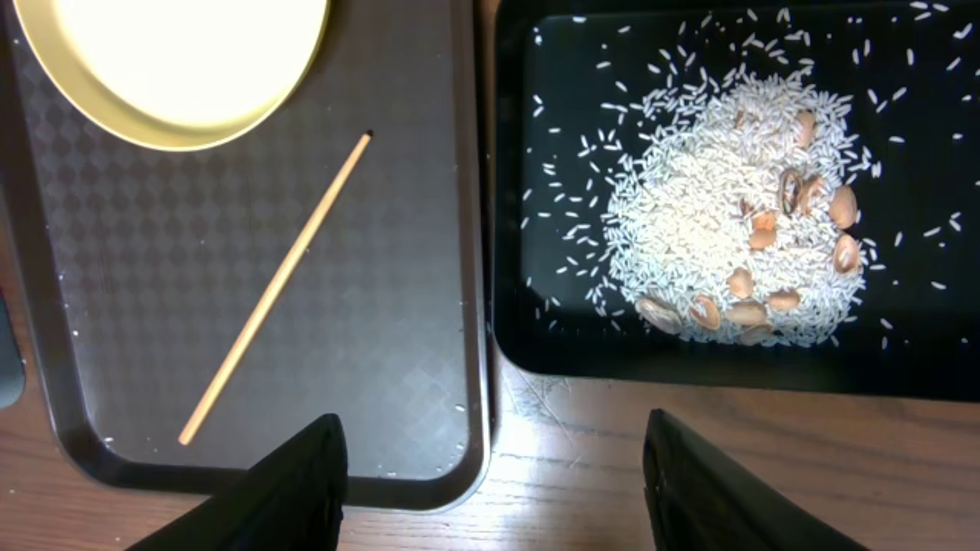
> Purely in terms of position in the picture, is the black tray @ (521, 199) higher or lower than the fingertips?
Higher.
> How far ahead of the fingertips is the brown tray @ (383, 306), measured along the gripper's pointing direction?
About 18.6 centimeters.
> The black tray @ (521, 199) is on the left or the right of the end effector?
Right.
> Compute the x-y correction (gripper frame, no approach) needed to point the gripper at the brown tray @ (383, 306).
Left 6.1 centimeters / down 6.8 centimeters.
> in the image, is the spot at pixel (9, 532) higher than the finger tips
No.
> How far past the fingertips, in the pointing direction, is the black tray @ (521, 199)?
About 18.9 centimeters.
